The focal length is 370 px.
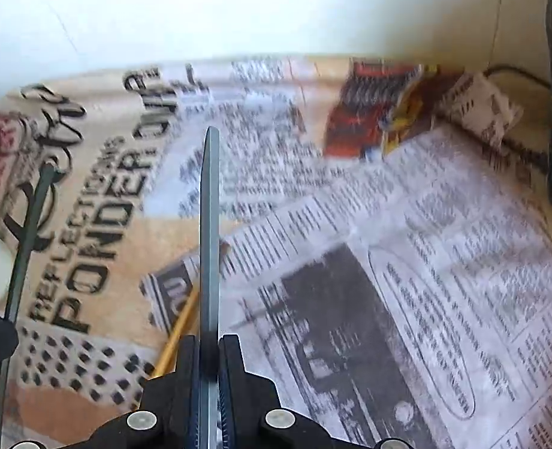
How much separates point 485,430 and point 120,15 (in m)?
0.450

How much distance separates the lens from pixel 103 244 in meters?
0.283

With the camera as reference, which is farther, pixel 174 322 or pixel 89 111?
pixel 89 111

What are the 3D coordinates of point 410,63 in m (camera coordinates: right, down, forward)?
(0.126, -0.144, 0.296)

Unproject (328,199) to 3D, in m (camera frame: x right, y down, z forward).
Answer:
(0.041, -0.020, 0.285)

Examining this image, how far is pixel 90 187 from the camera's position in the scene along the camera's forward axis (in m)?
0.324

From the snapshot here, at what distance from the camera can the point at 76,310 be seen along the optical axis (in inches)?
9.81

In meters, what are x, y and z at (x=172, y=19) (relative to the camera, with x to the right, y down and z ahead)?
(-0.089, -0.200, 0.309)

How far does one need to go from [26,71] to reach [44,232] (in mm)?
225

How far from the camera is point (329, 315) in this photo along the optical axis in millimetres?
230

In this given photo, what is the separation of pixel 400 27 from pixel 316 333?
272mm

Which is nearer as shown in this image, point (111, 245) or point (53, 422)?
point (53, 422)

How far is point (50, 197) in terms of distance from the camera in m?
0.325

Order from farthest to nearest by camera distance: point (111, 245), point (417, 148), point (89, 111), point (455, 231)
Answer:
point (89, 111) > point (417, 148) > point (111, 245) > point (455, 231)

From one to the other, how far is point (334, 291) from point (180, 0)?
0.284 meters

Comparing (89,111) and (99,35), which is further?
(89,111)

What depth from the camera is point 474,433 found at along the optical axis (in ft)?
0.580

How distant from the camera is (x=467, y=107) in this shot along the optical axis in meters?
0.291

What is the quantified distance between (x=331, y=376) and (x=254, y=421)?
0.477 ft

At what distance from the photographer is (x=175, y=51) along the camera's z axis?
1.116ft

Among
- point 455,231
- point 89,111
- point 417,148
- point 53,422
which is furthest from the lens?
point 89,111

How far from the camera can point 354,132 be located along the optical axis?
12.80 inches

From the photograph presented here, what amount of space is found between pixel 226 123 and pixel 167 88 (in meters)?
0.076
